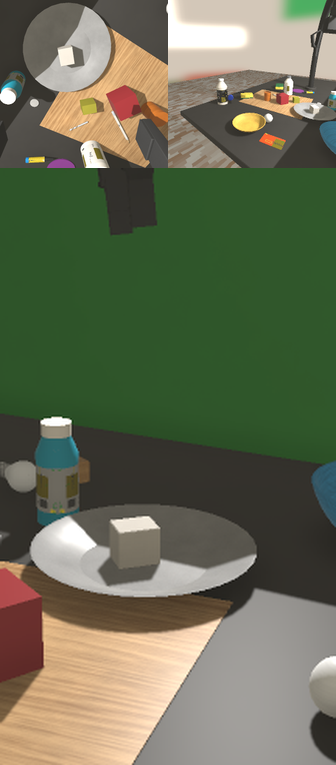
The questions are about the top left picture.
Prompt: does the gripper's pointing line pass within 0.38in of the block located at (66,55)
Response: no

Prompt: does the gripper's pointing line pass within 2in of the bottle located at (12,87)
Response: no

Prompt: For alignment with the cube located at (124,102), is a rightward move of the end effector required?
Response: yes

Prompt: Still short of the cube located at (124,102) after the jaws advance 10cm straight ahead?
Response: yes

